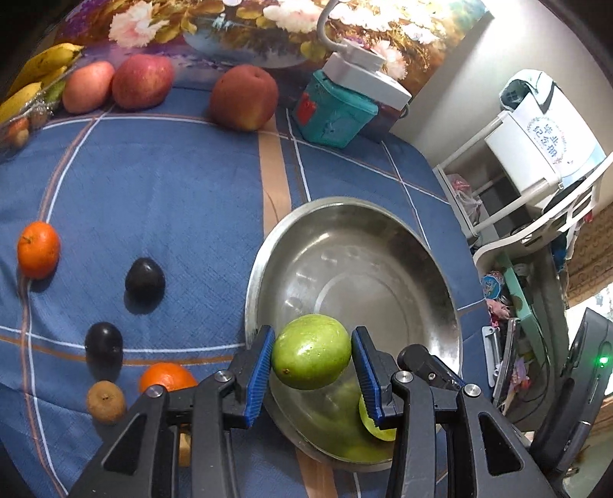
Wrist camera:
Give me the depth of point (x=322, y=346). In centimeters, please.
That's 10.5 cm.
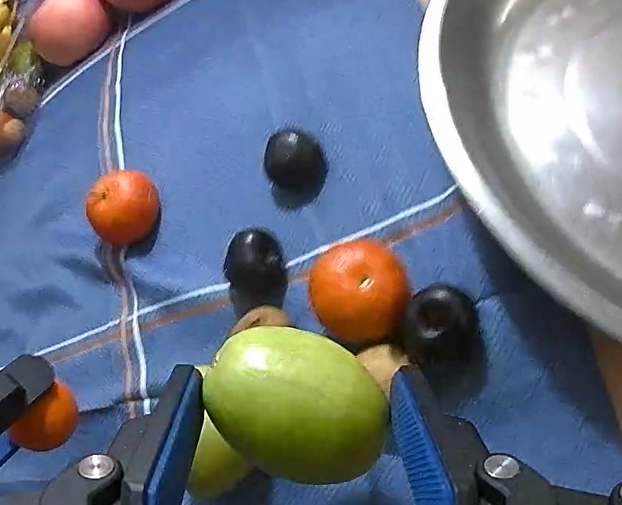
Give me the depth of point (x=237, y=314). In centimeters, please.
That's 20.7 cm.
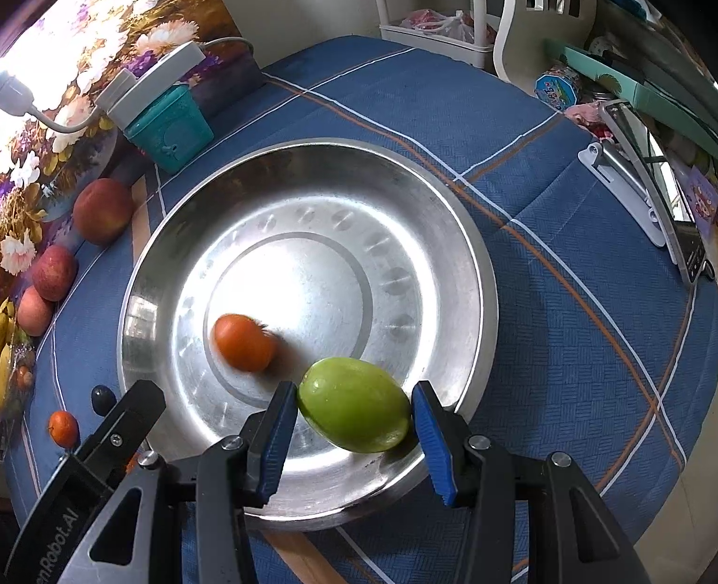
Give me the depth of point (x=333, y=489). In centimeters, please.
That's 11.2 cm.
